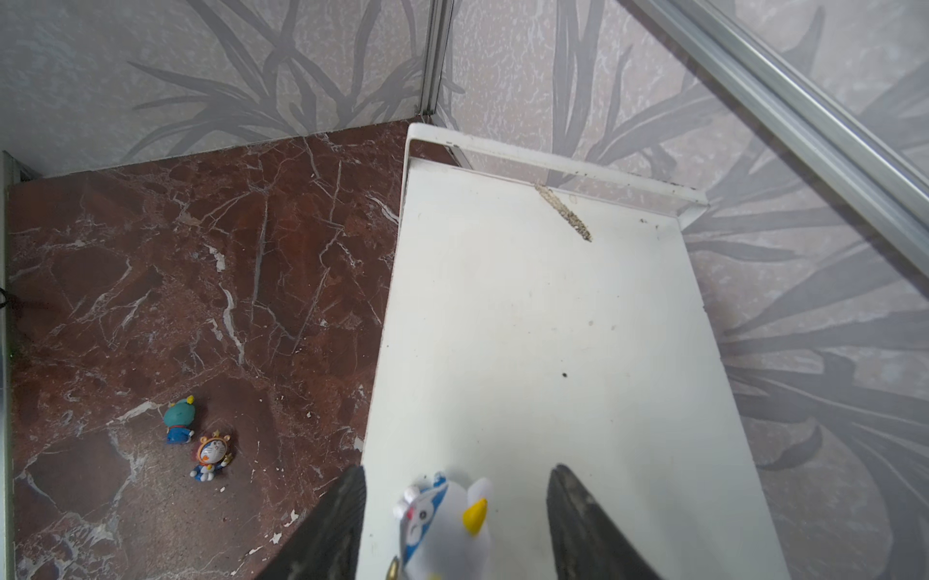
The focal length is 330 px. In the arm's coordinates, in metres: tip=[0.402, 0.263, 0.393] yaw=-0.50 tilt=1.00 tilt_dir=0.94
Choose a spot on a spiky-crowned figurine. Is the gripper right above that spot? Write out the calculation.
Spiky-crowned figurine: at (214, 456)
Spot straight below the gripper: (425, 482)
Error right in the image ≈ -0.203 m
Error up in the image ≈ 0.033 m
Image right, in the arm's axes = (cos(yaw), sin(yaw)) = (cos(-0.50), sin(-0.50)) = (0.878, -0.479)
Image up, in the arm's axes = (-sin(yaw), cos(yaw)) = (0.479, 0.878)
Move = error right · image right + error up · image up = -0.203 · (0.878, -0.479) + 0.033 · (0.479, 0.878) = (-0.162, 0.126) m
Goal = tip + move = (0.402, 0.263) + (-0.162, 0.126) = (0.240, 0.389) m
Length of the move = √((-0.162)² + 0.126²) = 0.205 m
Lined up (within 0.02 m)? 0.205 ≥ 0.02, so no
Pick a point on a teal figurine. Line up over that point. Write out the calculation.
Teal figurine: at (179, 415)
Spot straight below the gripper: (425, 482)
Error right in the image ≈ -0.251 m
Error up in the image ≈ 0.072 m
Image right, in the arm's axes = (cos(yaw), sin(yaw)) = (cos(-0.50), sin(-0.50)) = (0.878, -0.479)
Image up, in the arm's axes = (-sin(yaw), cos(yaw)) = (0.479, 0.878)
Move = error right · image right + error up · image up = -0.251 · (0.878, -0.479) + 0.072 · (0.479, 0.878) = (-0.186, 0.183) m
Goal = tip + move = (0.402, 0.263) + (-0.186, 0.183) = (0.216, 0.446) m
Length of the move = √((-0.186)² + 0.183²) = 0.261 m
Already lined up (within 0.02 m)? 0.261 ≥ 0.02, so no
